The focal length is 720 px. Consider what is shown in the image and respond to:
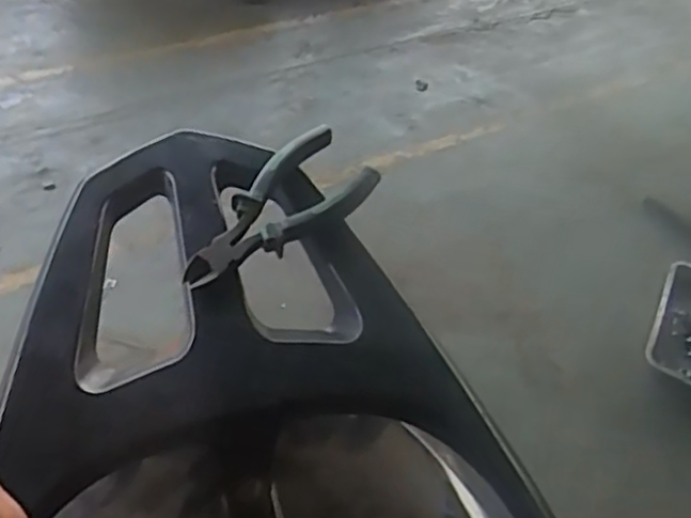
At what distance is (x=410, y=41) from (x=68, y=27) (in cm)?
117.5

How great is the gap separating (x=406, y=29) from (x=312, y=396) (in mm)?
2380

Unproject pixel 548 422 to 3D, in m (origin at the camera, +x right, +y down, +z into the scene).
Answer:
(0.406, 0.325, 1.440)

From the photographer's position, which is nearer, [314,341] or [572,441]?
[314,341]

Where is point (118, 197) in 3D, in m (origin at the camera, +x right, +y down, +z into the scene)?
(-0.158, -0.044, 0.503)

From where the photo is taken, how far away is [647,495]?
4.404 ft

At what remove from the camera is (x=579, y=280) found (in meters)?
1.669

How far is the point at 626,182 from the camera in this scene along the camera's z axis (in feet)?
6.354

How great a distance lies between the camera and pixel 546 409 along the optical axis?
4.787 feet

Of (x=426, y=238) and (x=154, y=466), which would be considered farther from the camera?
(x=426, y=238)

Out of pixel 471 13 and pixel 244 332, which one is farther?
pixel 471 13

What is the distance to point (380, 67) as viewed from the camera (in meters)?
2.348

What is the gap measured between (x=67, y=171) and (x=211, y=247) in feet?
5.021

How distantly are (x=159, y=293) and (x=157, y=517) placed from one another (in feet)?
3.844

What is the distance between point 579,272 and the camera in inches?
66.33

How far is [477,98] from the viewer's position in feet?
7.484

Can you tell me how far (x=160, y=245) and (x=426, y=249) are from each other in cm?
60.9

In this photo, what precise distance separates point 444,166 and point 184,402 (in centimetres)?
167.3

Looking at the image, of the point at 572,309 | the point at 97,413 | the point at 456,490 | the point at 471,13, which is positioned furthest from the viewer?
the point at 471,13

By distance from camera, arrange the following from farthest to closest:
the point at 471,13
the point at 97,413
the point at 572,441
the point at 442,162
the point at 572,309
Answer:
the point at 471,13 → the point at 442,162 → the point at 572,309 → the point at 572,441 → the point at 97,413

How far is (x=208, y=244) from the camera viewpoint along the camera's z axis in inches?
18.46

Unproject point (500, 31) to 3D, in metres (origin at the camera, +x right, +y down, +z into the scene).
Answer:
(0.574, -0.843, 2.589)

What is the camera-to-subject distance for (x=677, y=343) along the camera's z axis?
1558mm
